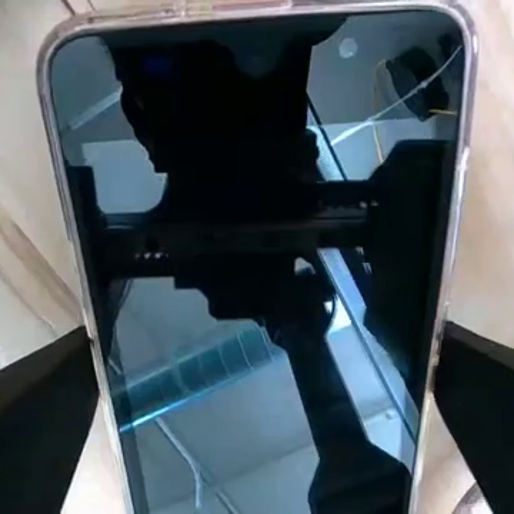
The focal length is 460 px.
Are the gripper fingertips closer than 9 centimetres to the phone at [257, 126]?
Yes.
